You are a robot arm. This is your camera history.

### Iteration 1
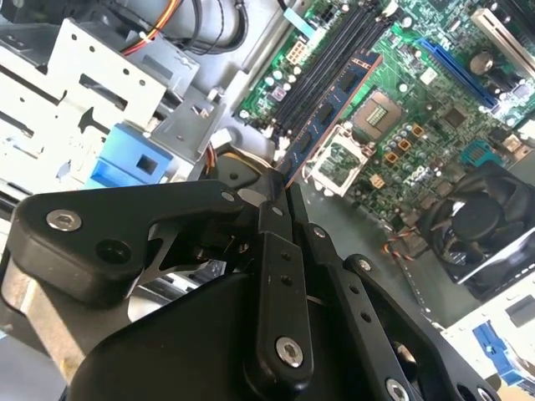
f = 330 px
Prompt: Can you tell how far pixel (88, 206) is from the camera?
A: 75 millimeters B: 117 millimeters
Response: A

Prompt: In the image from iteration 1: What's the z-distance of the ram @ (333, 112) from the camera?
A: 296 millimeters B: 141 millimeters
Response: B

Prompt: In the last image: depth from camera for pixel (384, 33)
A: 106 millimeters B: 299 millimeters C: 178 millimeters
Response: B


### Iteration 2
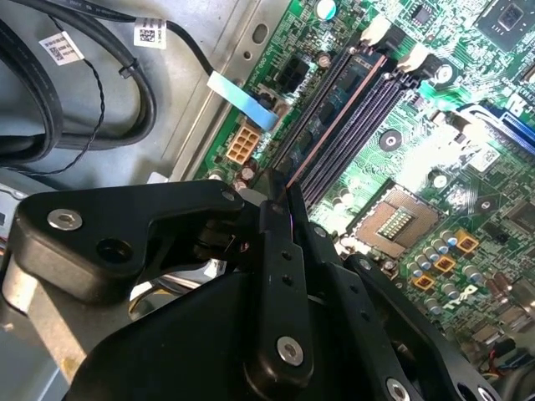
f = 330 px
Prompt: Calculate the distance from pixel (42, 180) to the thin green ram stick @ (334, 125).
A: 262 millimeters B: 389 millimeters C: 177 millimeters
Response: C

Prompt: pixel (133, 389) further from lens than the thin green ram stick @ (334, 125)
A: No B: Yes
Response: A

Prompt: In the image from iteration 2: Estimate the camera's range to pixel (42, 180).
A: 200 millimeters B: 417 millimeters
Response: A

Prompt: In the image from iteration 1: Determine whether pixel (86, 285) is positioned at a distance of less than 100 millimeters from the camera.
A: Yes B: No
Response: A


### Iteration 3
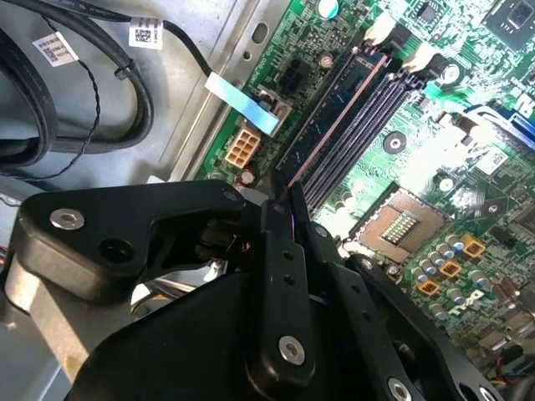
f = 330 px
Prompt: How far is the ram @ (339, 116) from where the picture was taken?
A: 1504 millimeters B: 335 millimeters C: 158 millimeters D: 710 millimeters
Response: C

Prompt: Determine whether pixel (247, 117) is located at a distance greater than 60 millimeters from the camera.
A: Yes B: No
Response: A

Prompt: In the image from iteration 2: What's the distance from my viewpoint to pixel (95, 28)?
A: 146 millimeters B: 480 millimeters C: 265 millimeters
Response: A

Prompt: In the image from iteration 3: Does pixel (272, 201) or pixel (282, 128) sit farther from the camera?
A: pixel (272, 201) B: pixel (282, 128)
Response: B


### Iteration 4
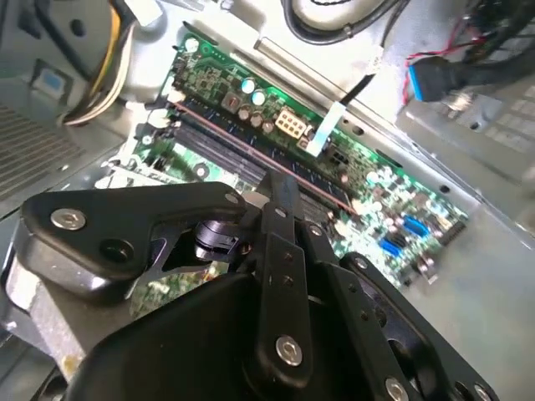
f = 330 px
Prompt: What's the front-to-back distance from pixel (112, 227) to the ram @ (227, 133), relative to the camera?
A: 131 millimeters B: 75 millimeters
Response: A

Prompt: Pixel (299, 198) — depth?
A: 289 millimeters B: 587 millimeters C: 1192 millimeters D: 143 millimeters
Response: D

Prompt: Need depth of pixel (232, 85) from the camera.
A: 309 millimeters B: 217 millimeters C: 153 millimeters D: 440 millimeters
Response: B

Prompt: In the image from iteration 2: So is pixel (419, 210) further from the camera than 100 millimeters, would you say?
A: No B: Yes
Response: B

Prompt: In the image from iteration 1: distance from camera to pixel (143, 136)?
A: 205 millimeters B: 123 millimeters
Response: A

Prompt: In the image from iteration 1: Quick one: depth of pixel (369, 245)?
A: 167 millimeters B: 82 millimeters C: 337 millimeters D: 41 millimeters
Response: C

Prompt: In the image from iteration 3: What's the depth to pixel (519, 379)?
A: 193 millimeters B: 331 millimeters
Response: A

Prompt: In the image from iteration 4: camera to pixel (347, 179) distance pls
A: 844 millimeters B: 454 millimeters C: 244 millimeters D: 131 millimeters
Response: C

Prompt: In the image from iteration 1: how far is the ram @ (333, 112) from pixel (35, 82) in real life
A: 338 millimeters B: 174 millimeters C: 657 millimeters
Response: B

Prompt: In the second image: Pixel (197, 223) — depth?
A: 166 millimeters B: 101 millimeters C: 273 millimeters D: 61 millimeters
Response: B

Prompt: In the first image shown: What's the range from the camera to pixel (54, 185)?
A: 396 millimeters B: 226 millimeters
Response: B

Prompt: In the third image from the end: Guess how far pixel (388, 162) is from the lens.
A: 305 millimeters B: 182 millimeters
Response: B

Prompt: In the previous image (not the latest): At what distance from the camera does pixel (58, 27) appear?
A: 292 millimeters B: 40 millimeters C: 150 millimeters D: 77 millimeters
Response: C

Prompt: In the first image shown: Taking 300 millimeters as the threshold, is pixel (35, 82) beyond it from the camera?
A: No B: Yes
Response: A

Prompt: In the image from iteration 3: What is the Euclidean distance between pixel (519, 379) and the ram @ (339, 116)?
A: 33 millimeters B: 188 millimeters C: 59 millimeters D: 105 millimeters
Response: B

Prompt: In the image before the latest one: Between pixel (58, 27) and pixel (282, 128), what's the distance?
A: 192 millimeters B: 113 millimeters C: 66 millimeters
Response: B

